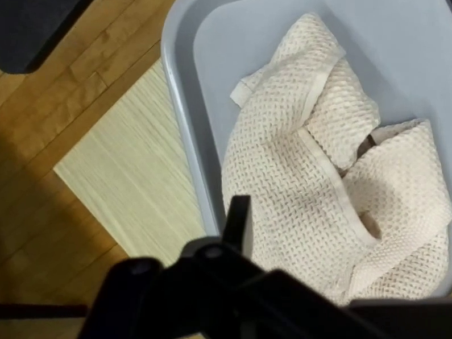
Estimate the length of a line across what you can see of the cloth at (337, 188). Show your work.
Actual size: about 21.5 cm
Endpoints: (233, 90), (440, 284)
Size in the image = sqrt((440 - 233)^2 + (284 - 90)^2) = 284 px
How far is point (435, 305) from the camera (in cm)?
9.3
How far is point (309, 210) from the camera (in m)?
0.27
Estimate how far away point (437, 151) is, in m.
0.31
